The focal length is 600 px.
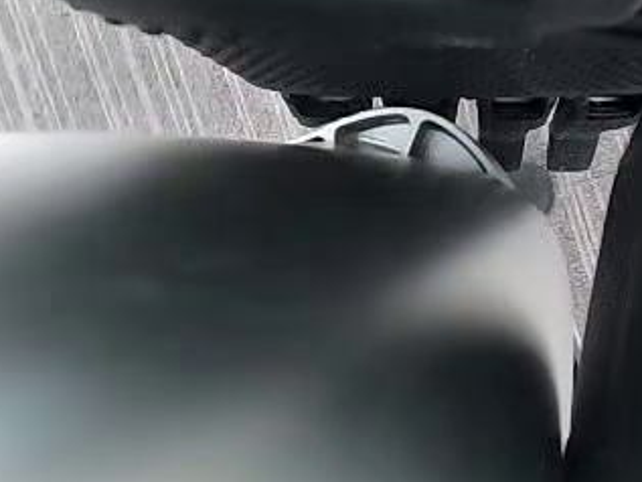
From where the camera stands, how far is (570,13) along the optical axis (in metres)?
0.053

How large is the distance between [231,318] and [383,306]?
0.018 metres

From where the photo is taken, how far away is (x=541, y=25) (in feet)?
0.186

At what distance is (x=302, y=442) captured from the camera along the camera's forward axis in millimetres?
63

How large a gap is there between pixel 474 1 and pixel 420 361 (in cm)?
4.2

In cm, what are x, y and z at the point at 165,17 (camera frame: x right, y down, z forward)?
(-1.5, -2.3, 6.8)

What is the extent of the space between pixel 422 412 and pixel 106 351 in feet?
0.111

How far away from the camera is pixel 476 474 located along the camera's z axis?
66 mm

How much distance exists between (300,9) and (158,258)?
36 mm

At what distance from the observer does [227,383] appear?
0.220 ft

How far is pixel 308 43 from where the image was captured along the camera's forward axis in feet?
0.231

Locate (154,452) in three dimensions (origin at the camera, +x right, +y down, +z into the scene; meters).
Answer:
(-0.015, 0.020, 0.061)

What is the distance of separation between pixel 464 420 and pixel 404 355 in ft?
0.035

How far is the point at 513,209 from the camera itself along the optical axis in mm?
131

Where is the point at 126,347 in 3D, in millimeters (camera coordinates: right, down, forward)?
(-19, 11, 69)

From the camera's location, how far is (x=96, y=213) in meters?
0.083

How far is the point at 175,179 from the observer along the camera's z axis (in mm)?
90

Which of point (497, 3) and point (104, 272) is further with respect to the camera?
point (104, 272)
